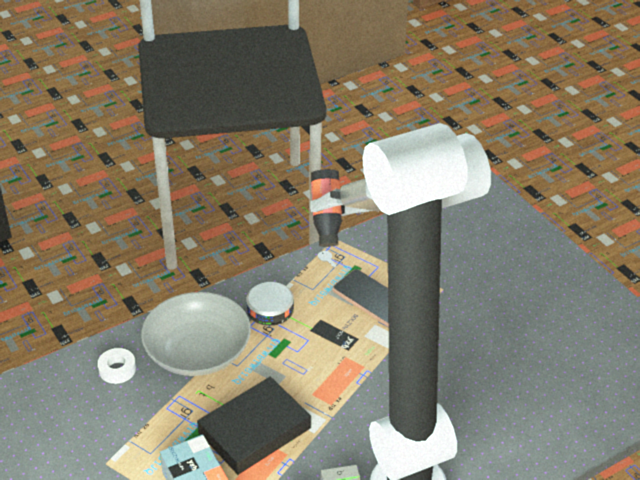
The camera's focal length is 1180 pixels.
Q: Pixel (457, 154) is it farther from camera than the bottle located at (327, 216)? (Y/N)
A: N.
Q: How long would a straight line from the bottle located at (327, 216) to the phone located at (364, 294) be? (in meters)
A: 0.40
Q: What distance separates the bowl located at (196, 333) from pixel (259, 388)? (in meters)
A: 0.20
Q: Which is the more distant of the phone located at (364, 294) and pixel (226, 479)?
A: phone located at (364, 294)
